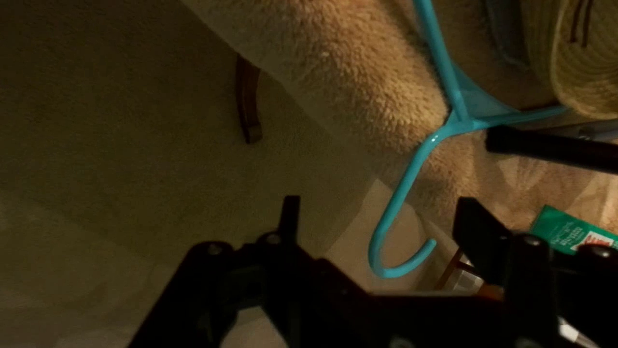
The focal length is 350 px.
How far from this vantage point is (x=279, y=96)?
3.086ft

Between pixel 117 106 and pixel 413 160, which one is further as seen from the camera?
pixel 117 106

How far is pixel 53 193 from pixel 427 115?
81.3 cm

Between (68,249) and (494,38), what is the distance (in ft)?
2.927

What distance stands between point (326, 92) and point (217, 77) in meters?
0.740

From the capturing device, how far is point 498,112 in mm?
201

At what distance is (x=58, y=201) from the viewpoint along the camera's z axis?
0.739 meters

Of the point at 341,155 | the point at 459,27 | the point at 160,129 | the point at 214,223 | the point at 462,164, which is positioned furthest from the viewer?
the point at 341,155

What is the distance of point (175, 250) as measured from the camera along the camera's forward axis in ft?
2.969

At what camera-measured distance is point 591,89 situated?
0.675 ft

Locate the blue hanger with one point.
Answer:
[460,125]

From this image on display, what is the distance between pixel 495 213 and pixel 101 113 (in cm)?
77.0

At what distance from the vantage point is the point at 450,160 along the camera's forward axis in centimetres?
19.5

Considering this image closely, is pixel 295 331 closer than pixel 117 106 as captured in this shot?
Yes

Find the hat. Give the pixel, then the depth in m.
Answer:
[586,63], 0.188 m

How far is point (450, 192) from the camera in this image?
0.686 ft

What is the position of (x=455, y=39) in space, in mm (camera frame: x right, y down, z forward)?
(69, -65, 170)

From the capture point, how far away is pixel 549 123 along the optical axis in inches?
8.62

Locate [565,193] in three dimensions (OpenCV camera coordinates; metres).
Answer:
(0.191, 0.014, 0.267)
